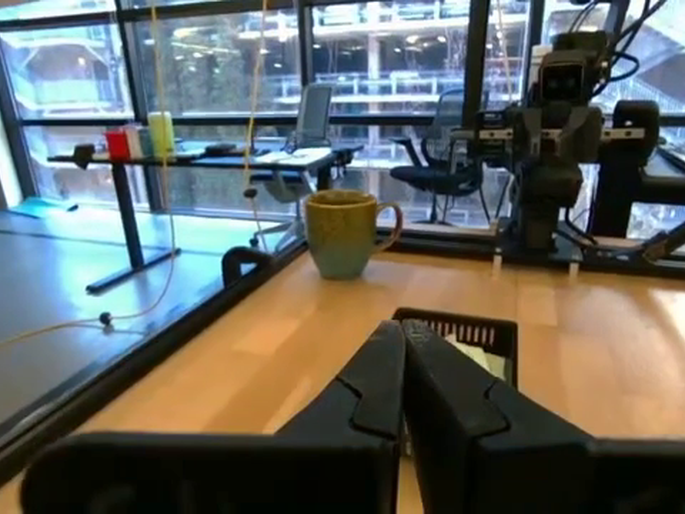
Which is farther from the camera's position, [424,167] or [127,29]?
[127,29]

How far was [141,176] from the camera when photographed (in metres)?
4.24

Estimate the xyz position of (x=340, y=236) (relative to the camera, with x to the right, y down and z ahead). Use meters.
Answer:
(-0.003, -0.028, 0.636)

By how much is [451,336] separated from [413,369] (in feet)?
1.13

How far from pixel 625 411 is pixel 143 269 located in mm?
3400

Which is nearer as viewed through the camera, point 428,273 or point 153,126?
point 428,273

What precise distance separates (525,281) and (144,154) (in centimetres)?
244.2

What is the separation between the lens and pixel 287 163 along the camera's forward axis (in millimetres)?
2455

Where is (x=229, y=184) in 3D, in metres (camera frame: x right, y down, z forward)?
(-0.965, -0.613, 3.947)

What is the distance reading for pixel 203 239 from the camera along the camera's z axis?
3927 mm

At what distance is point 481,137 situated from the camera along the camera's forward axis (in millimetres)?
556

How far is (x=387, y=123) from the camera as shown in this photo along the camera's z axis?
3.29m

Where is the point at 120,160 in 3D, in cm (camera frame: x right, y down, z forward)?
(-122.3, -53.1, 255.1)

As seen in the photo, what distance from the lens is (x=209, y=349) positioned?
49.7 cm

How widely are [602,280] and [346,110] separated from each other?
293.6 centimetres

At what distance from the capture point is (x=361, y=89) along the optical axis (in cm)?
328.2

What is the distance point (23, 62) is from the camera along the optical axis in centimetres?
416.7

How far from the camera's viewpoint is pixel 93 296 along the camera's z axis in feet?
9.72

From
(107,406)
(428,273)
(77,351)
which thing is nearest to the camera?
(107,406)

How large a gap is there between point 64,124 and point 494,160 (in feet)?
15.49

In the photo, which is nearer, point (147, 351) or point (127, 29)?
point (147, 351)

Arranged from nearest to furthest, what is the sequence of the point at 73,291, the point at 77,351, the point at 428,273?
the point at 428,273, the point at 77,351, the point at 73,291

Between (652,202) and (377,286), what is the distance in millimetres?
859
